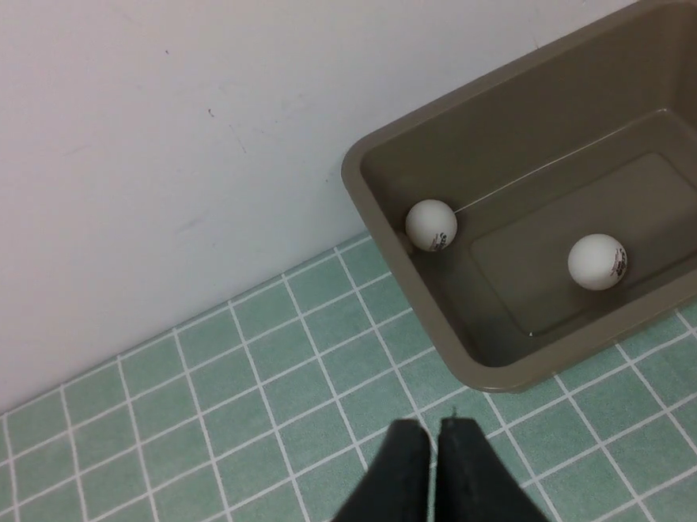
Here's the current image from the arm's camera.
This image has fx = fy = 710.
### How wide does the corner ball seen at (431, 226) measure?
40 millimetres

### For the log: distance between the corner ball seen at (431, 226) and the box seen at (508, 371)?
169 millimetres

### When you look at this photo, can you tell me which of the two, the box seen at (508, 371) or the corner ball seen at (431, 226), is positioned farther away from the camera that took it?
the corner ball

